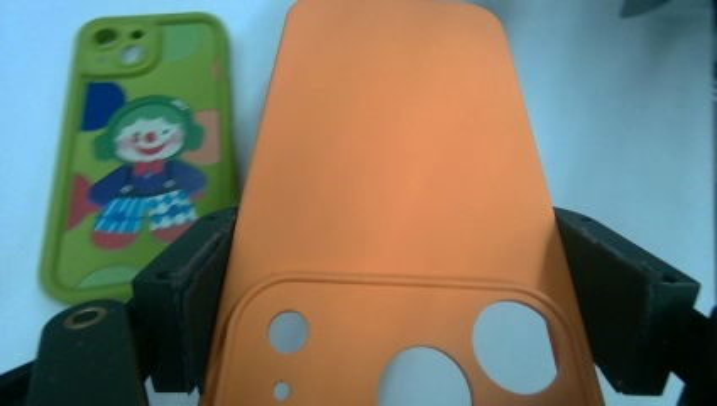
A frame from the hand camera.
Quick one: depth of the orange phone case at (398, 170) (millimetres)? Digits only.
84

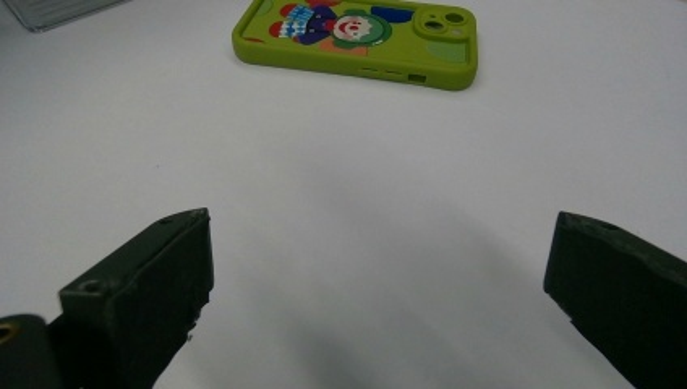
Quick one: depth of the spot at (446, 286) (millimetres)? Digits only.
141

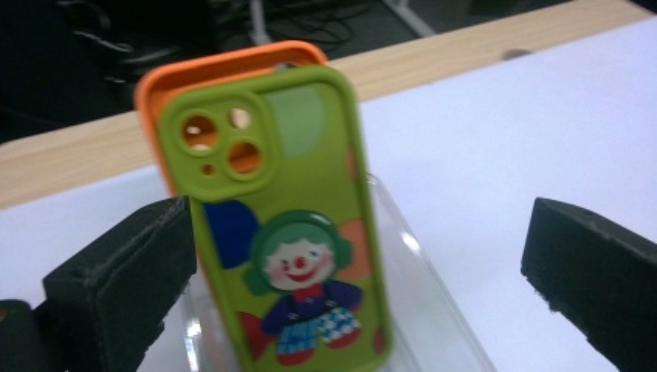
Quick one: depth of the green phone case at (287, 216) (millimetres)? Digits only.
148

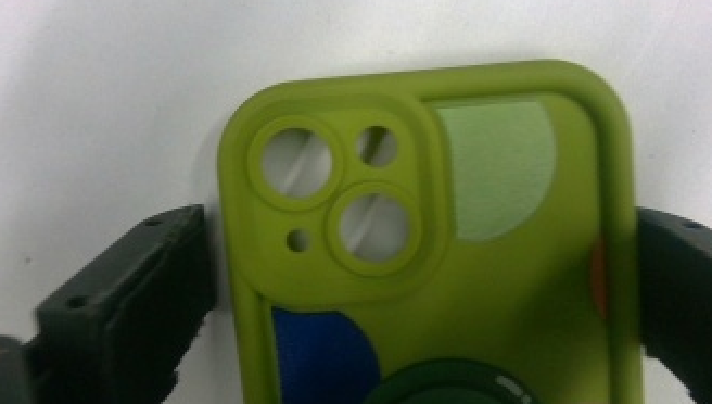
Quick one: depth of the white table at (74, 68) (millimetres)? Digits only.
99

